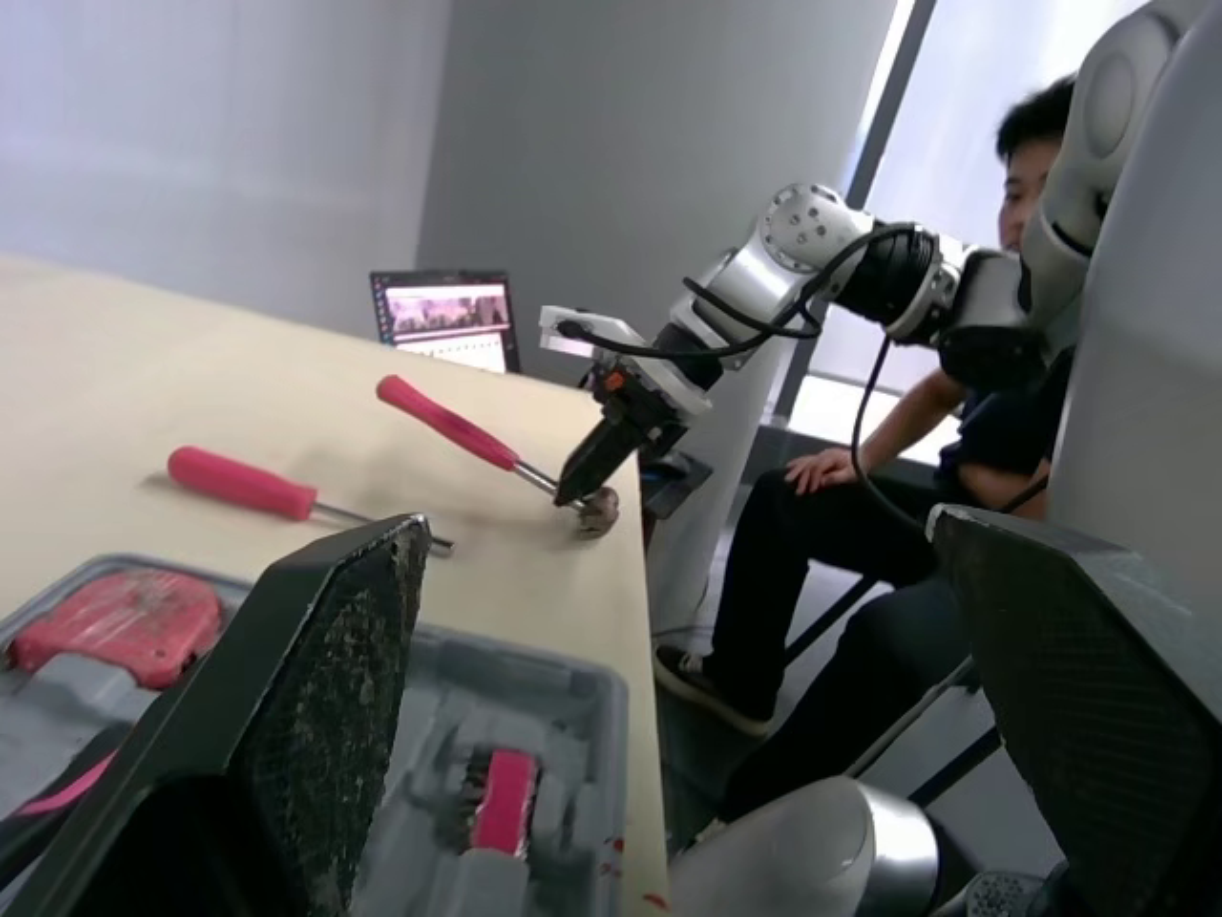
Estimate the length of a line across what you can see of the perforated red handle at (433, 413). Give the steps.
Physical size ≈ 10.4 cm
Edge pixels: (380, 382), (516, 463)
Size in the image = sqrt((516 - 380)^2 + (463 - 382)^2) = 158 px
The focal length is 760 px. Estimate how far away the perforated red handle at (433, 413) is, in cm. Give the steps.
Distance from the camera = focal length * physical size / size in the image = 760 * 10.4 / 158 = 50.0 cm
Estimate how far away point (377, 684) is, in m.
0.083
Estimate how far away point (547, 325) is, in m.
0.451
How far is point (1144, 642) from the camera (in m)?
0.063
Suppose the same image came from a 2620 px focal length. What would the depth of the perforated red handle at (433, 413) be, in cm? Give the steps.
Distance from the camera = focal length * physical size / size in the image = 2620 * 10.4 / 158 = 172.5 cm
